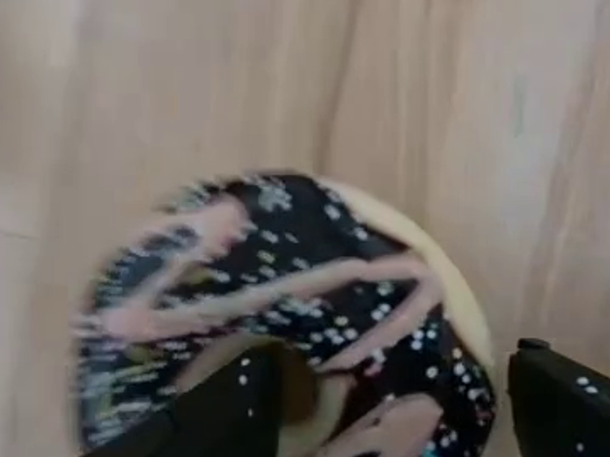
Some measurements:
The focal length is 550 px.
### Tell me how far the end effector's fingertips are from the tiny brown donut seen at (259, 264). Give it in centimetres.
It measures 3.5 centimetres.

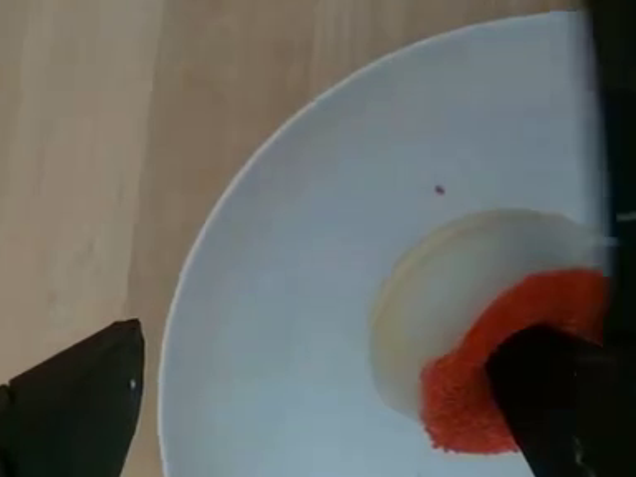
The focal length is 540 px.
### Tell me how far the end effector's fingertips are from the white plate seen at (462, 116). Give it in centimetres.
It measures 7.3 centimetres.

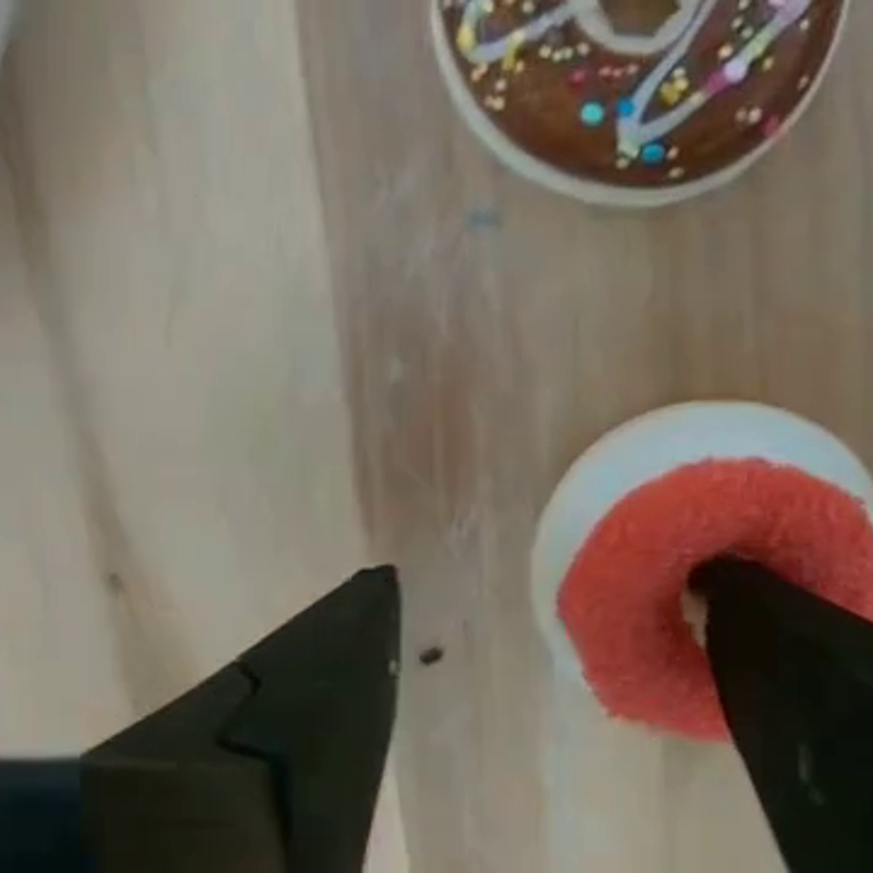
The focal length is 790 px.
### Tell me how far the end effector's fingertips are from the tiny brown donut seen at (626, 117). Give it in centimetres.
It measures 6.0 centimetres.

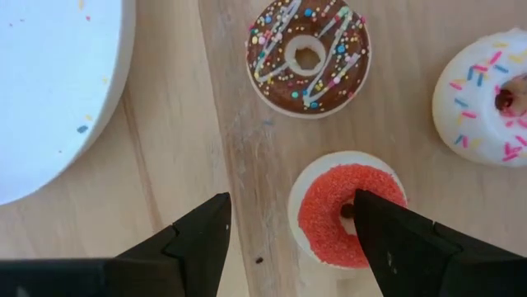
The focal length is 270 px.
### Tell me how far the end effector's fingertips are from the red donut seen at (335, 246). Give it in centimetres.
It measures 2.5 centimetres.

